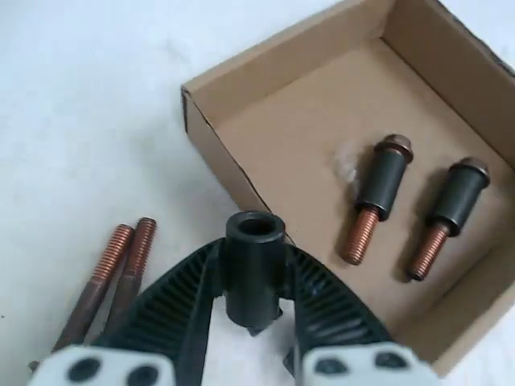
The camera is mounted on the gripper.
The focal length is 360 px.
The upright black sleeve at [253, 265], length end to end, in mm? It comes to about 43 millimetres.
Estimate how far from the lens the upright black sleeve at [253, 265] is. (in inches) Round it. I'd say 5 inches.
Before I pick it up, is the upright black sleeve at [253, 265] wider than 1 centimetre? yes
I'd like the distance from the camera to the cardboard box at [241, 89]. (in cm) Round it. 21 centimetres from the camera.
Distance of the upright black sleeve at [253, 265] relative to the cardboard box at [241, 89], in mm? ~127 millimetres
